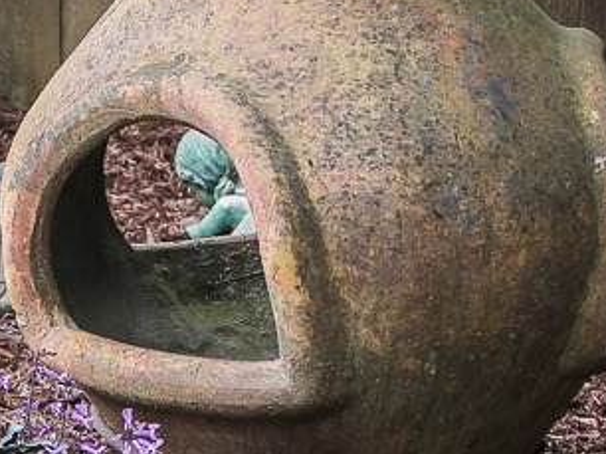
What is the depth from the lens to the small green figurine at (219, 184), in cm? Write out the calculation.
Opposite edges: (195, 130), (215, 236)
Real size parallel to the image plane ~ 22.1 cm
Size in pixels = sqrt((215 - 195)**2 + (236 - 130)**2) = 108 px
Focal length ~ 2070 px
Distance from the camera = focal length * real size / size in pixels = 2070 * 22.1 / 108 = 423.6 cm
